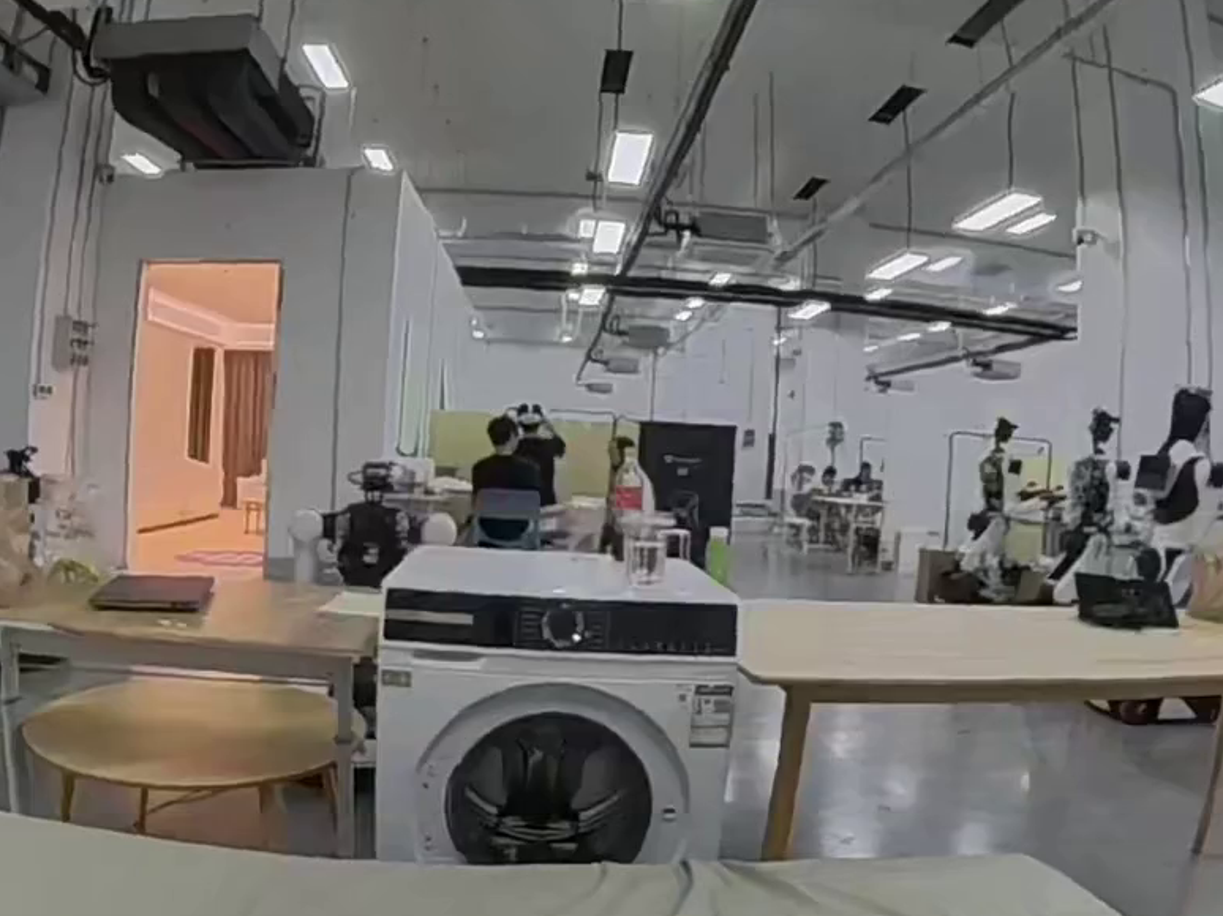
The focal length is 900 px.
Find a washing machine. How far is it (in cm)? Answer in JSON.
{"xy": [556, 700], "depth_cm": 140.3}
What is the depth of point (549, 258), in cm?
835.9
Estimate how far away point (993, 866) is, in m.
0.994
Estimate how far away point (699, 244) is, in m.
8.076
